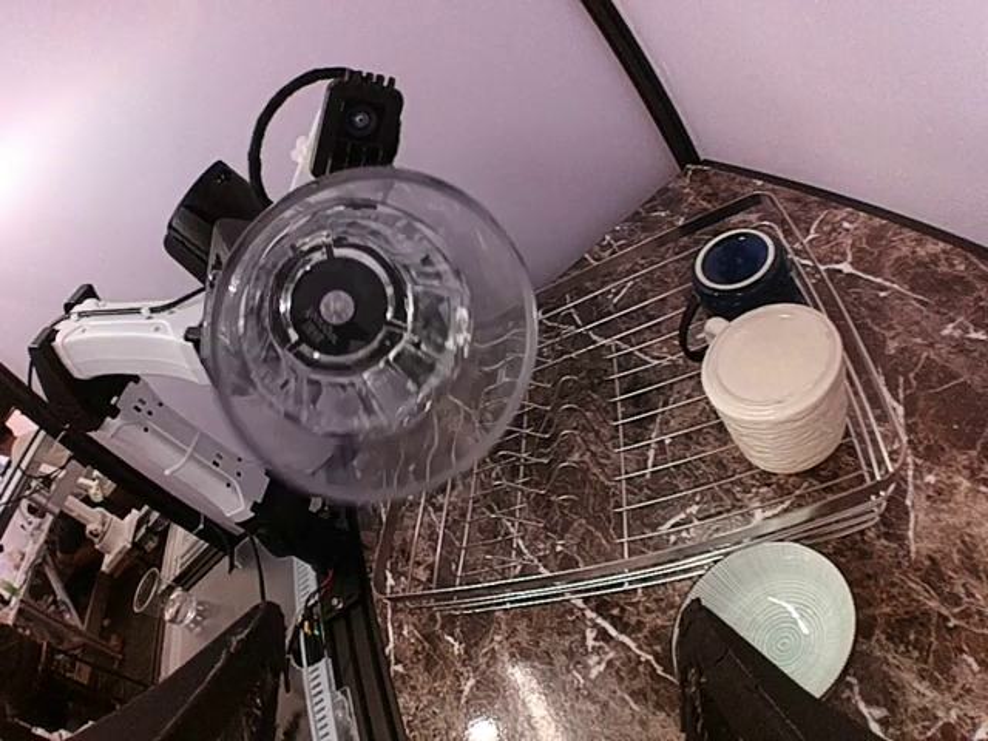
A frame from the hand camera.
**Question:** Is the cream mug at <774, 363> positioned less than 600 mm from the arm's fingertips? Return a boolean.
**Answer:** True

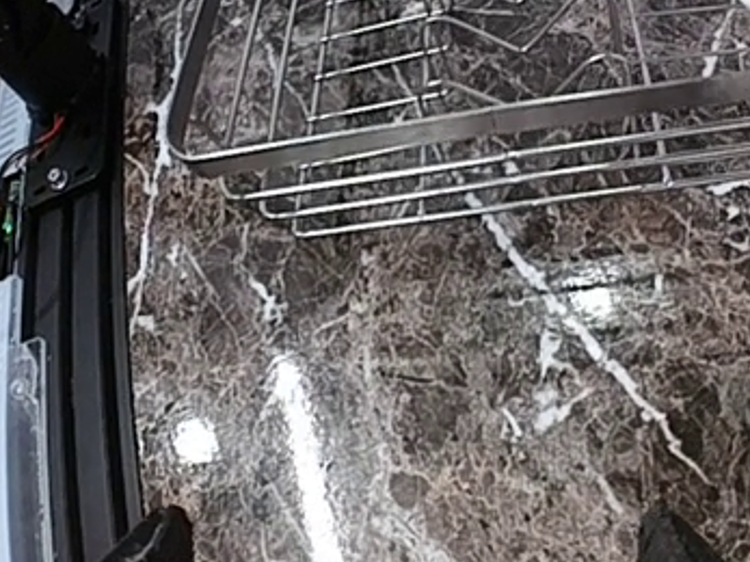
**Question:** Is the rack at <467, 14> positioned less than 200 mm from the arm's fingertips? Return a boolean.
**Answer:** False

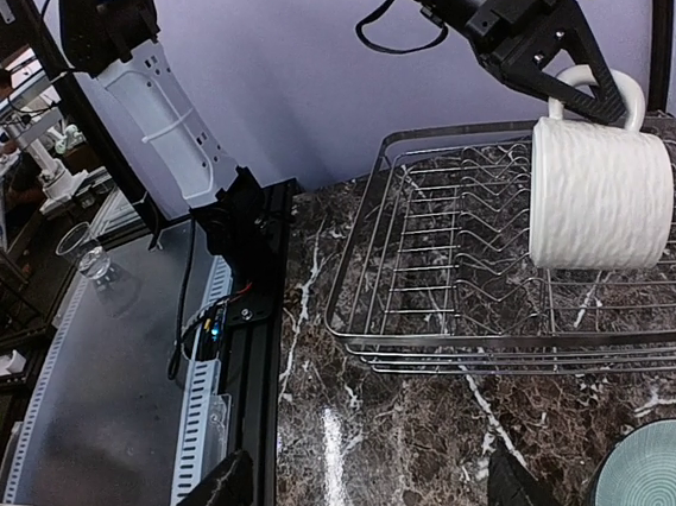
**Question:** Is the mug at <600, 178> positioned less than 90 mm from the arm's fingertips? Return a boolean.
**Answer:** False

